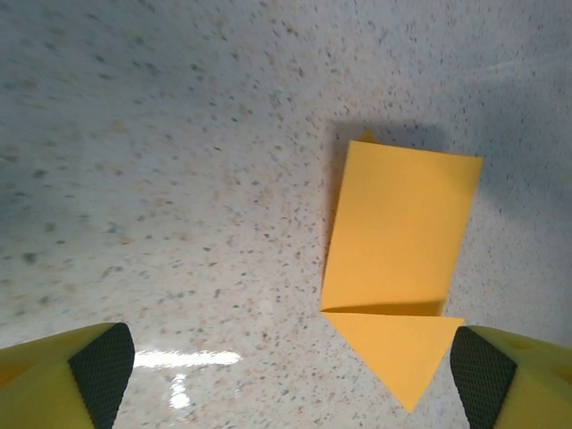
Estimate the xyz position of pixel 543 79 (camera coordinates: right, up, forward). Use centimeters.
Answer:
(24.6, 12.8, 32.8)

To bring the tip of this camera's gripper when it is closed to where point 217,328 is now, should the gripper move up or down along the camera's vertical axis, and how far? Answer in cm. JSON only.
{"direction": "down", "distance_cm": 1.9}

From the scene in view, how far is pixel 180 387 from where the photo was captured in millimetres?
156

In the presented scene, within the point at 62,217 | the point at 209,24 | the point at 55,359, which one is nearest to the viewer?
the point at 55,359

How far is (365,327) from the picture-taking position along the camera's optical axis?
8.56 inches

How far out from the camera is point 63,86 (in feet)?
0.38

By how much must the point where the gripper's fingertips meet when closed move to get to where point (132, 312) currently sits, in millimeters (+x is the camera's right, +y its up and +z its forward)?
(-63, -5, 46)

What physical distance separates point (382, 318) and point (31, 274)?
18.4 centimetres

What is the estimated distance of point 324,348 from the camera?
0.21m

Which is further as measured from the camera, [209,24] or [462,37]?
[462,37]

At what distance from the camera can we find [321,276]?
0.20 m

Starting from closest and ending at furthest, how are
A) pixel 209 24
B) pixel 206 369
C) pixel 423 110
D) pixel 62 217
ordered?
pixel 62 217 < pixel 209 24 < pixel 206 369 < pixel 423 110

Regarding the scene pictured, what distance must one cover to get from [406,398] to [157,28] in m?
0.28

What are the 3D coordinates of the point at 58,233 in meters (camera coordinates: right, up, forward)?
(-0.080, -0.007, 0.121)

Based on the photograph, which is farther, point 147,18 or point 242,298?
point 242,298

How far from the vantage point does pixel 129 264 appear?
13.6 cm

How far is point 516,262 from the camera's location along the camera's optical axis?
35.1 centimetres

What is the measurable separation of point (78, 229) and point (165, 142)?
0.149 feet

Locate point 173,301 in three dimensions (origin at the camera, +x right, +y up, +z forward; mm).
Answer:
(-48, -38, 149)

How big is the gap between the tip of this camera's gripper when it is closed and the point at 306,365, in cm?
11.9

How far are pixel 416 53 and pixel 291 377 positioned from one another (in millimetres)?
209

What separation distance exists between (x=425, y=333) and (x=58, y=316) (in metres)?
0.21

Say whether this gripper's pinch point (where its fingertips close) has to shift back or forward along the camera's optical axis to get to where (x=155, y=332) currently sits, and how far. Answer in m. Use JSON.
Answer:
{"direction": "forward", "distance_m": 0.053}

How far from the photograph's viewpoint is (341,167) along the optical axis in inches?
7.64

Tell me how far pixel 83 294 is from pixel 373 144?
0.15 meters

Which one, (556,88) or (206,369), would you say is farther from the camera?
(556,88)

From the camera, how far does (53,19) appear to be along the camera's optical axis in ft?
0.37
